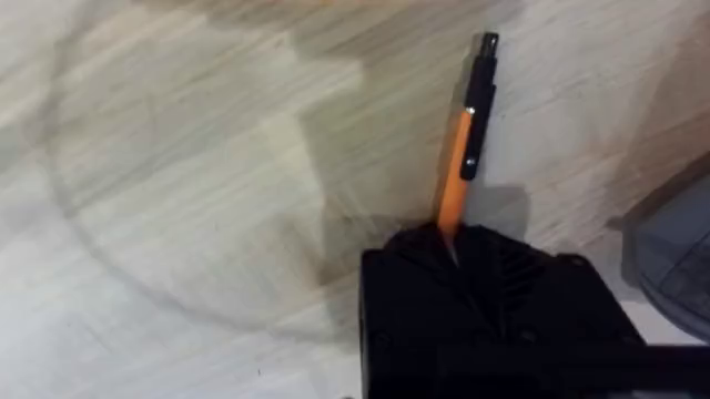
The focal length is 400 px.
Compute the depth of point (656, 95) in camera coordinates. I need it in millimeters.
I'd estimate 193 millimeters.

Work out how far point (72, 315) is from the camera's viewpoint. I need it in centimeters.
21.0 centimeters or so.

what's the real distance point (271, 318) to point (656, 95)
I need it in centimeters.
22.3 centimeters or so.

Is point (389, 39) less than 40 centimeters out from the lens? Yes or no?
yes

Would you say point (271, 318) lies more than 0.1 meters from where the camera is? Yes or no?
yes

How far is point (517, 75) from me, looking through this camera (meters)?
Roughly 0.185 meters from the viewpoint.

